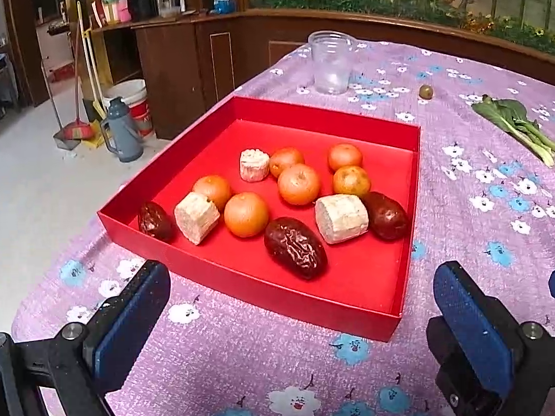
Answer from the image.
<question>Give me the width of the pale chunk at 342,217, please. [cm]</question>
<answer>3.9cm</answer>
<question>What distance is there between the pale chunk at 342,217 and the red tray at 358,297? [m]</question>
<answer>0.060m</answer>
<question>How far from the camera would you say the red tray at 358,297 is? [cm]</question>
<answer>20.0cm</answer>
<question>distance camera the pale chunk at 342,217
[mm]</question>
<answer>225mm</answer>
